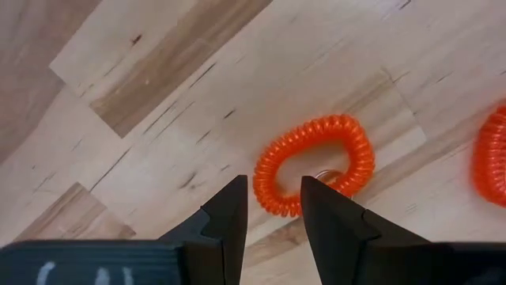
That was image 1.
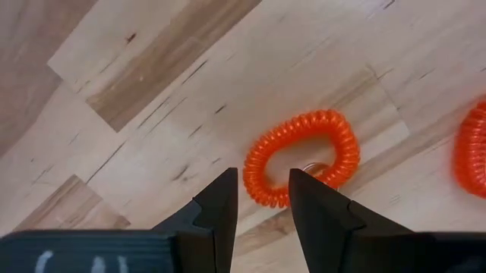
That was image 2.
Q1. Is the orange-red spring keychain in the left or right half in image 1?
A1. Right

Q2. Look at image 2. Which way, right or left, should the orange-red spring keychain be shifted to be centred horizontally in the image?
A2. Left

